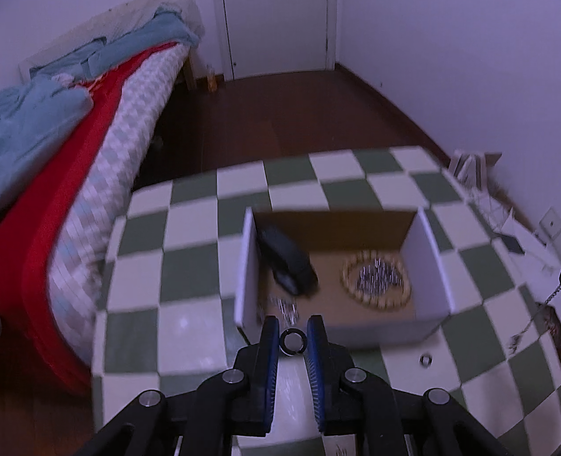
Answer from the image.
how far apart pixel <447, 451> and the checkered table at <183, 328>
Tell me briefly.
Looks like 26.7 cm.
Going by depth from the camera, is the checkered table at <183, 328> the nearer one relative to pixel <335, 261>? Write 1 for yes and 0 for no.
1
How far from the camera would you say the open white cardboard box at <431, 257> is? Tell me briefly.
Estimated at 22.3 cm.
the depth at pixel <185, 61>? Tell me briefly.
Around 166.6 cm.
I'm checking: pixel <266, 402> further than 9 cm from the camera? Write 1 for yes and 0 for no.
0
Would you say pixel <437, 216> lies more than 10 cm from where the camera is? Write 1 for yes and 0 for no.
1
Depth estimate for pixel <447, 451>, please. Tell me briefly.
That's 3.5 cm.
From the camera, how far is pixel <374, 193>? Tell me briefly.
Pixel <374, 193> sits about 36.9 cm away.
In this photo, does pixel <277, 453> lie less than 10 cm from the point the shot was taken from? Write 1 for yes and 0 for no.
0
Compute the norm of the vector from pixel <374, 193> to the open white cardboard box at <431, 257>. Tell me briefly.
My estimate is 16.4 cm.
